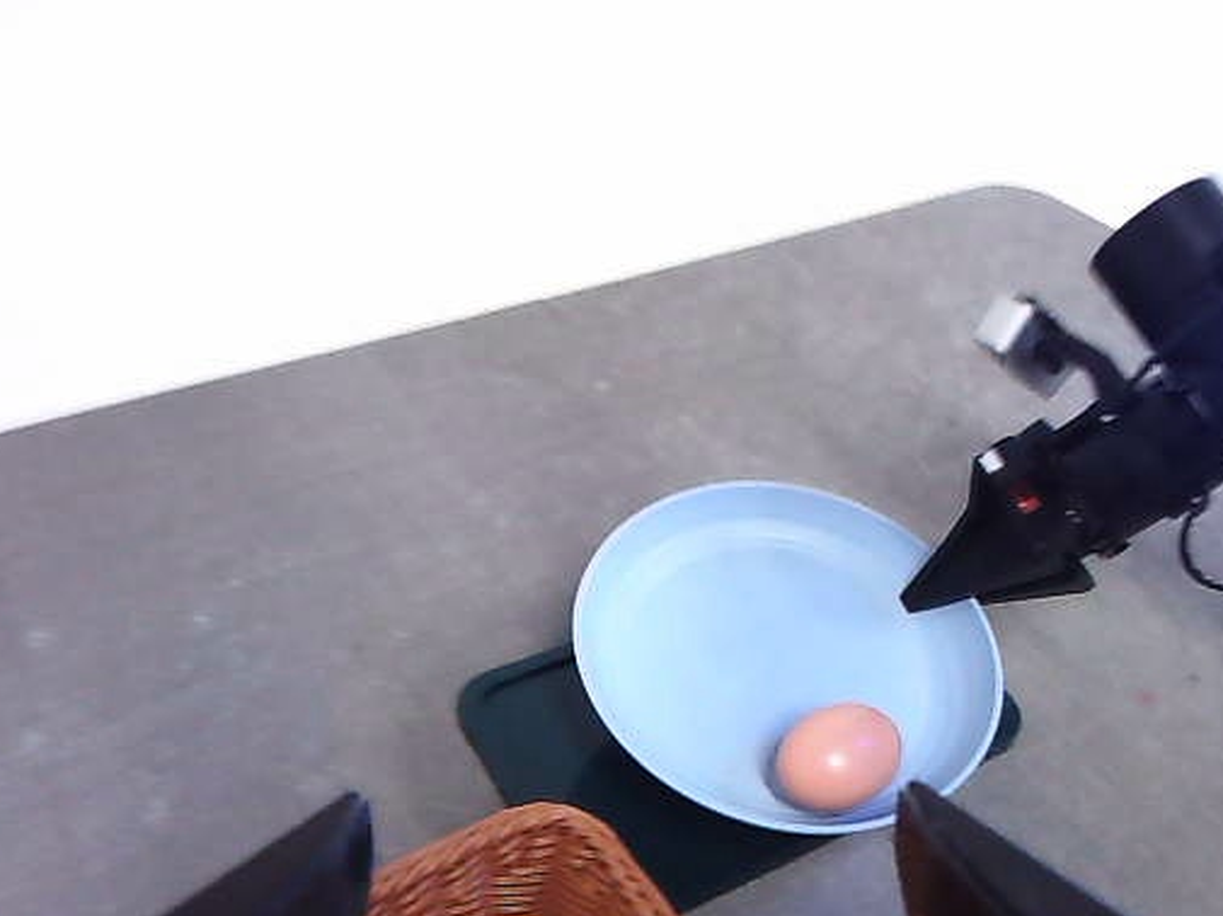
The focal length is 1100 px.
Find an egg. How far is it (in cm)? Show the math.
Location: (839, 757)
Edge pixels: (776, 758), (899, 758)
Size in the image = 899 - 776 = 123 px
Actual size ≈ 5.8 cm
Distance from the camera = focal length * actual size / size in the image = 1100 * 5.8 / 123 = 51.9 cm
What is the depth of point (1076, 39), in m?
1.08
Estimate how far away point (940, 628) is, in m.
0.59
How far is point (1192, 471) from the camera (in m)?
0.48
